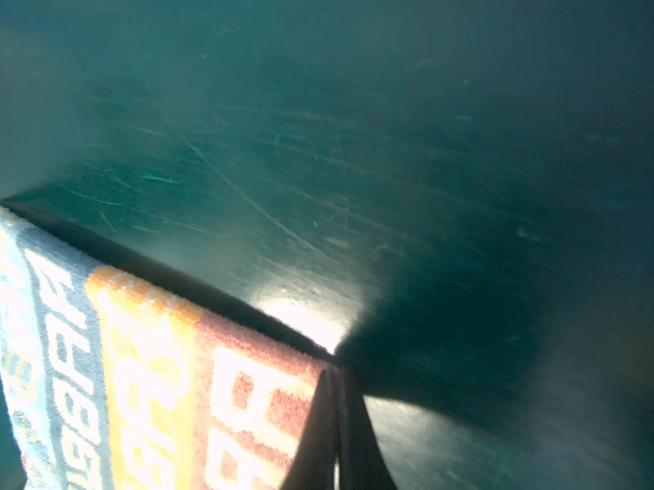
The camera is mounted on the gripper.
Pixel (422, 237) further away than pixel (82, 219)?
No.
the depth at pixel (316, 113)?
Approx. 7.7 centimeters.
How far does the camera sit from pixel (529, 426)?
Approx. 7.7 centimeters.
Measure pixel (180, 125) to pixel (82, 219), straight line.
Approx. 8.2 centimeters.
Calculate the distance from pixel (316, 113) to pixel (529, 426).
Approx. 10.0 centimeters.
